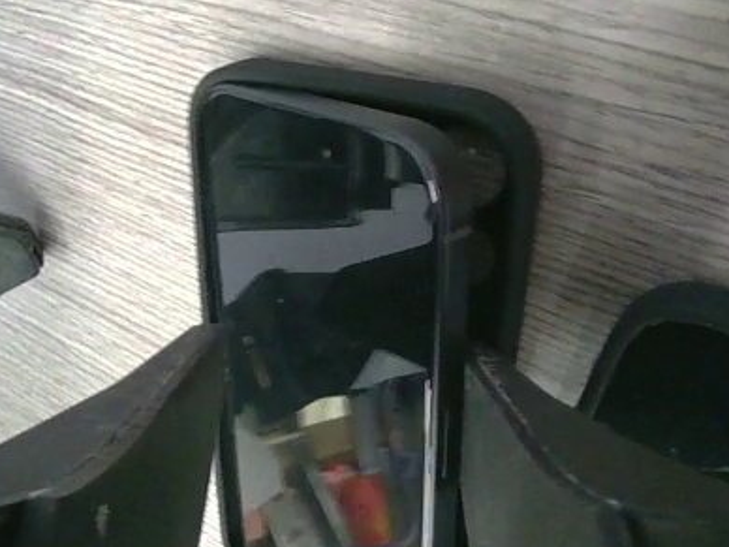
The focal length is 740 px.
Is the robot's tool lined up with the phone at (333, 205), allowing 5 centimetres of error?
yep

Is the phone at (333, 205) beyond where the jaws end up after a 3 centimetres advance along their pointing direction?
nope

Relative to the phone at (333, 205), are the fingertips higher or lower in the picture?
lower

